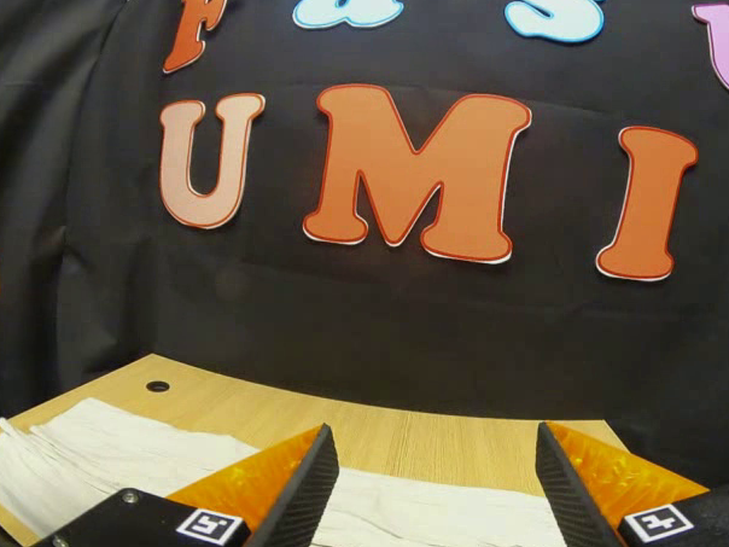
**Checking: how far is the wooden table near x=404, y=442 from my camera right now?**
Roughly 62.2 centimetres from the viewpoint.

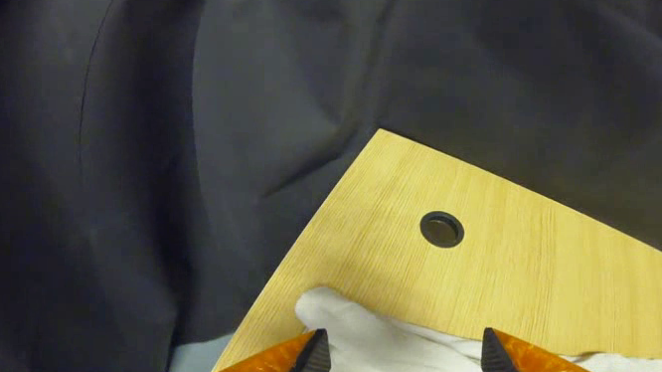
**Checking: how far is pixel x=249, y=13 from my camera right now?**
Roughly 28.8 centimetres from the viewpoint.

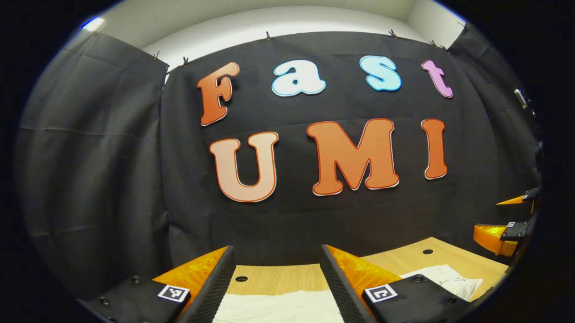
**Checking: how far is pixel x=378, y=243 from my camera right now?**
Roughly 62.8 centimetres from the viewpoint.

